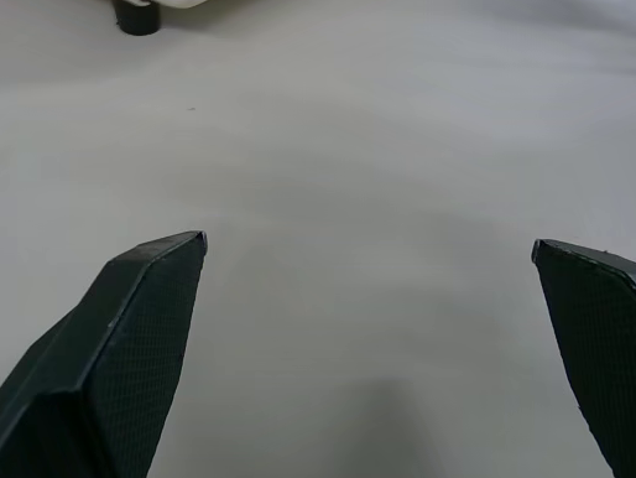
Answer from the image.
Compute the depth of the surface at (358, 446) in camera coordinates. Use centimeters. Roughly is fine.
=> Looks like 10 cm.
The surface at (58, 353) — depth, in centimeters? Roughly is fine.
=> Its depth is about 6 cm.
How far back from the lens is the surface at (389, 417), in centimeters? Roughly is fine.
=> Estimated at 11 cm.
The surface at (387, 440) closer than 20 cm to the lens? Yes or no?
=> Yes.
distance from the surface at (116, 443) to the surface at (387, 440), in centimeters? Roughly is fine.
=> Approximately 6 cm.
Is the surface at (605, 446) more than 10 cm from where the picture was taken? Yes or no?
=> No.
